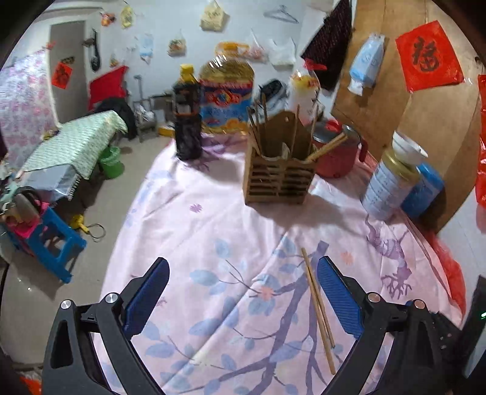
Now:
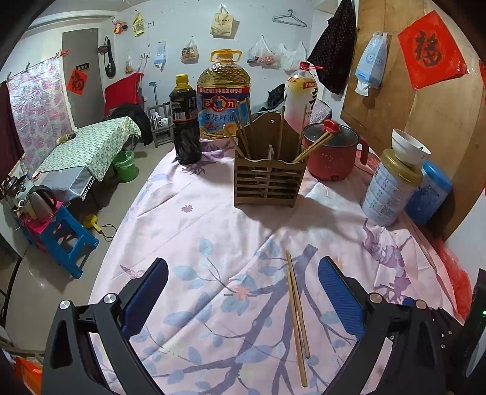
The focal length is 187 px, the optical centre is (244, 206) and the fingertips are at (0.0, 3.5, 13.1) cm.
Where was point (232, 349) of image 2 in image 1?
[264, 349]
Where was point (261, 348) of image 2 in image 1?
[292, 345]
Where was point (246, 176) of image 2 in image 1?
[260, 174]
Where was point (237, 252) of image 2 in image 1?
[256, 252]
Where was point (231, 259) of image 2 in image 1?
[251, 260]
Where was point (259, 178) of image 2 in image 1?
[272, 176]
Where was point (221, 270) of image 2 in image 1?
[243, 272]
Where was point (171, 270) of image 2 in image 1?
[188, 275]
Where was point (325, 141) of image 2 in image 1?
[340, 142]
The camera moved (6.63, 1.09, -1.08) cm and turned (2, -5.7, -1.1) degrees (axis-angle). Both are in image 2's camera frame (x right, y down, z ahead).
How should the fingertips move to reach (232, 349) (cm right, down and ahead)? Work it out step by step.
Same point in image 1: (264, 349)
Lens distortion: too large to triangulate
Depth ~ 22.0 cm
Right of the camera ~ -1.8 cm
Down from the camera ~ 21.2 cm
Offset = (right, down, depth) - fingertips = (-1.8, 21.2, 22.0) - (0.0, 3.5, 13.1) = (-1.8, 17.7, 8.9) cm
If I closed now, would that point be between the fingertips? no
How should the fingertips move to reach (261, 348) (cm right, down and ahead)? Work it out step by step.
Same point in image 1: (292, 345)
Lens distortion: too large to triangulate
Depth ~ 22.2 cm
Right of the camera ~ 2.5 cm
Down from the camera ~ 21.4 cm
Offset = (right, down, depth) - fingertips = (2.5, 21.4, 22.2) - (0.0, 3.5, 13.1) = (2.5, 17.9, 9.1) cm
If I closed now, would that point be between the fingertips? no
